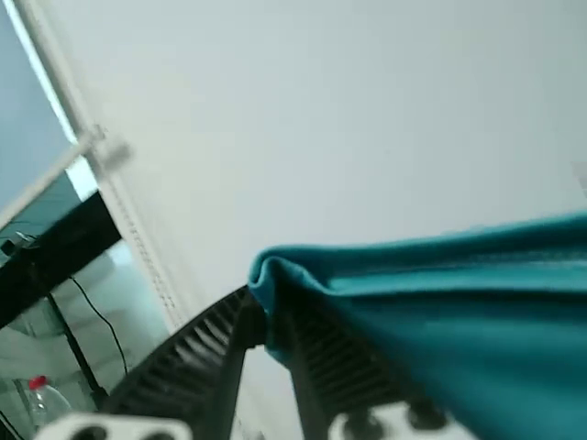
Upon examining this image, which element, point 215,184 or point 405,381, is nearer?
point 405,381

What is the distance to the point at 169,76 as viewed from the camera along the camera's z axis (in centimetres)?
37.4

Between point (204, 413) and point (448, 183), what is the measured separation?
248 mm

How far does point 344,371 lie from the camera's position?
9.0 centimetres

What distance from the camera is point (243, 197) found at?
360 mm

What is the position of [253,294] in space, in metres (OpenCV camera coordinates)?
(-0.010, 0.024, 0.125)

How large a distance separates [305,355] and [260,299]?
32 millimetres

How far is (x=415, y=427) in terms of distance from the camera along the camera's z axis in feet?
0.23

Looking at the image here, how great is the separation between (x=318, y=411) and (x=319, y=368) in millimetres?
12

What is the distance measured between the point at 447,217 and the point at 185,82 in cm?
24.5

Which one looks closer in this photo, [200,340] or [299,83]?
[200,340]

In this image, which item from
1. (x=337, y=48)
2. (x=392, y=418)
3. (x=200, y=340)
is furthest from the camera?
(x=337, y=48)

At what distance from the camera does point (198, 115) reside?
36.7 cm

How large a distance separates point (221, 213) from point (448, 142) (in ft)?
0.64

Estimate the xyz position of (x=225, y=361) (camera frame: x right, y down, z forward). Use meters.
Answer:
(-0.014, 0.033, 0.096)

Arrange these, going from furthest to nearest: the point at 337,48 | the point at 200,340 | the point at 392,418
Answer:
the point at 337,48, the point at 200,340, the point at 392,418

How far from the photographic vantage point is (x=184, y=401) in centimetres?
8.4

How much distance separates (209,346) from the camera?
100 millimetres

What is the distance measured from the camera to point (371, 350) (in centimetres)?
9.6

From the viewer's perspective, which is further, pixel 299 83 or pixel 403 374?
pixel 299 83

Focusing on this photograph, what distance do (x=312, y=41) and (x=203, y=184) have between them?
0.15m

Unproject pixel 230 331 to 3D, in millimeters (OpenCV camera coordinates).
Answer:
(-14, 30, 107)

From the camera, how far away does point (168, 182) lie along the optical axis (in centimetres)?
39.3
